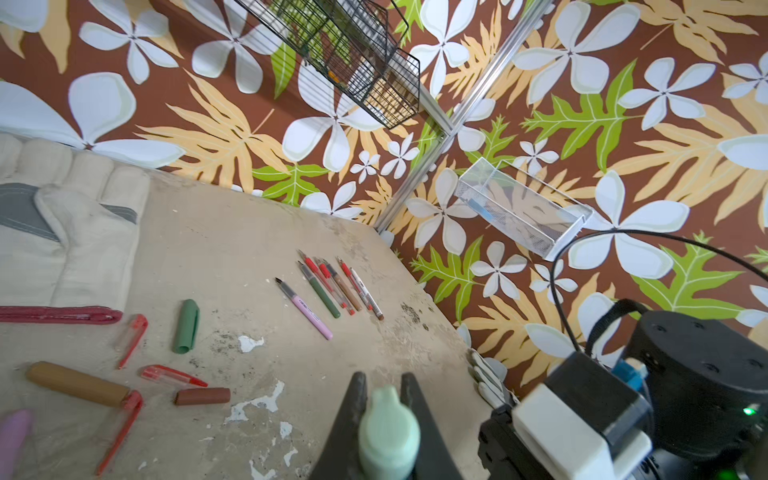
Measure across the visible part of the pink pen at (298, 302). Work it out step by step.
Physical size ≈ 12.2 cm
Edges: (276, 278), (331, 338)
Size in pixels = √((331 - 276)² + (338 - 278)²) = 81 px
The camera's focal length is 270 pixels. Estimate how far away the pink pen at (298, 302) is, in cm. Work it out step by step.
Depth = focal length × physical size / size in pixels = 270 × 12.2 / 81 = 40.7 cm
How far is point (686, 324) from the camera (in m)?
0.174
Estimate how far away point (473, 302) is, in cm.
77.3
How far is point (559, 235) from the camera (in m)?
0.659
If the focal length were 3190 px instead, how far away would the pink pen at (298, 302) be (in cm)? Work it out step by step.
Depth = focal length × physical size / size in pixels = 3190 × 12.2 / 81 = 480.5 cm
